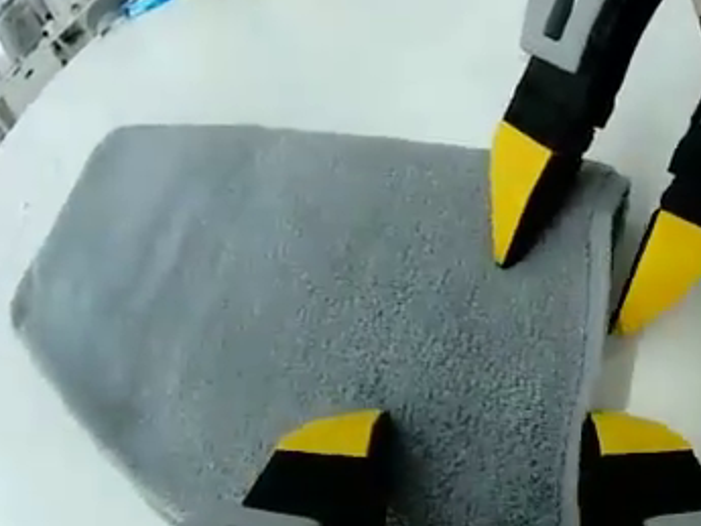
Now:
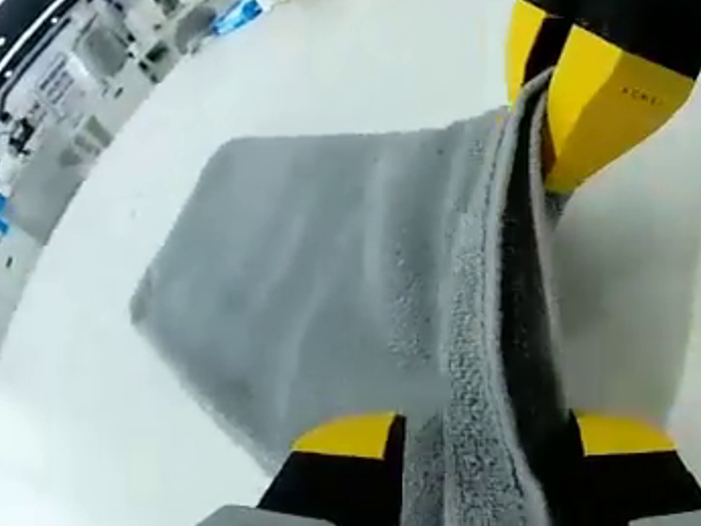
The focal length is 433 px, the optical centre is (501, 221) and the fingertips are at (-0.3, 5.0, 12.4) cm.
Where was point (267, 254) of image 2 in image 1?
[155, 257]
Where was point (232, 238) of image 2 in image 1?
[118, 237]
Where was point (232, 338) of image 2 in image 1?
[117, 351]
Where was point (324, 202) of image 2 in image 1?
[216, 200]
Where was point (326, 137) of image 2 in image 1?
[221, 127]
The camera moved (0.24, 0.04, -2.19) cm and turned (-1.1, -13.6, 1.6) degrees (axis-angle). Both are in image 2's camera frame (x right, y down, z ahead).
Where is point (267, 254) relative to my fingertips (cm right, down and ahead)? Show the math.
Match in image 1: (155, 257)
Lens distortion: too large to triangulate
Depth by eye ≈ 22.3 cm
Right of the camera ≈ -13.5 cm
Down from the camera ≈ 1.9 cm
Offset = (right, down, depth) - fingertips = (-13.5, 1.9, 22.3) - (-0.3, 5.0, 12.4) = (-13.2, -3.1, 9.9) cm
Between the fingers? no
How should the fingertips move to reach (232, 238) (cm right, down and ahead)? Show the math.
Match in image 1: (118, 237)
Lens distortion: too large to triangulate
Depth by eye ≈ 24.3 cm
Right of the camera ≈ -17.5 cm
Down from the camera ≈ 1.1 cm
Offset = (right, down, depth) - fingertips = (-17.5, 1.1, 24.3) - (-0.3, 5.0, 12.4) = (-17.2, -3.9, 11.9) cm
Between the fingers? no
